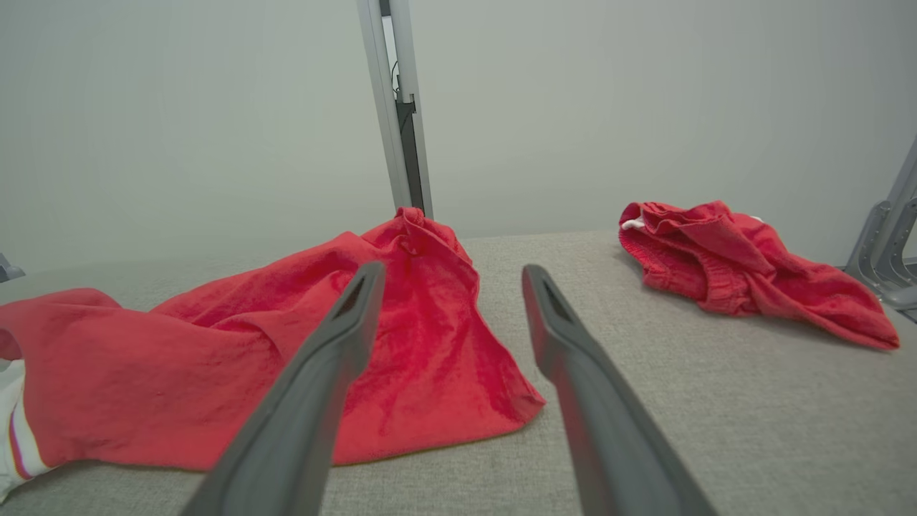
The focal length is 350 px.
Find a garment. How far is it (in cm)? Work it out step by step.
Pixel: (711, 255)
Edges: (745, 315), (778, 237)
Size in pixels = √((778 − 745)² + (315 − 237)²) = 85 px
True size ≈ 5.9 cm
Distance from the camera = focal length × true size / size in pixels = 350 × 5.9 / 85 = 24.3 cm
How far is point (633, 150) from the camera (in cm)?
68.2
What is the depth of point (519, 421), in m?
0.19
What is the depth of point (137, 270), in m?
0.39
